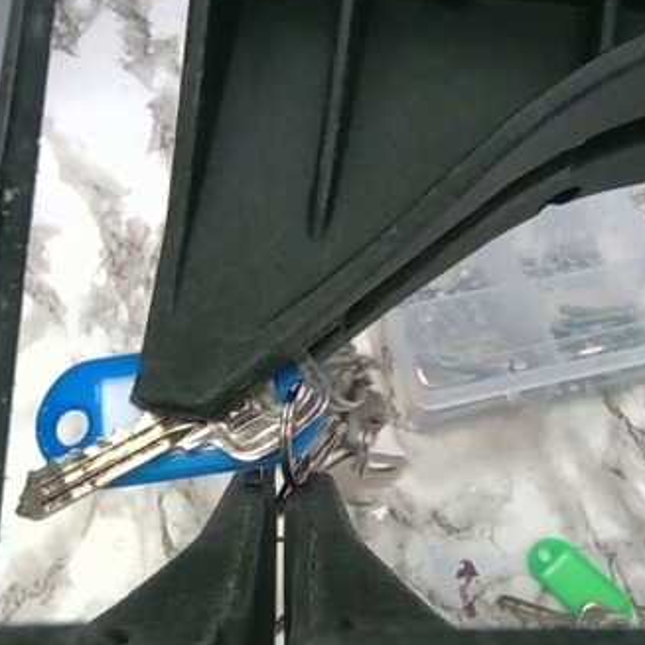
Would the blue-headed key @ x=101, y=442 lead if the blue-headed key @ x=101, y=442 and the green-tagged key @ x=561, y=567 got reeled in toward the camera together? Return JSON.
=> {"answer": "yes"}
If you flipped this picture across its horizontal axis, on which side of the blue-headed key @ x=101, y=442 would the green-tagged key @ x=561, y=567 be: right or left? Return JSON.
=> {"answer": "right"}
Sweeping your gaze from the left side of the picture, which of the green-tagged key @ x=561, y=567 or the blue-headed key @ x=101, y=442 would you notice later? Return JSON.
=> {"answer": "the green-tagged key"}
Which of the blue-headed key @ x=101, y=442 or the green-tagged key @ x=561, y=567 could a straight wire from the camera reach using the shorter length? Return JSON.
=> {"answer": "the blue-headed key"}
If you crop this photo from the top edge downward, is the blue-headed key @ x=101, y=442 the last of the two to be cut away, compared with the green-tagged key @ x=561, y=567? Return JSON.
=> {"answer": "no"}
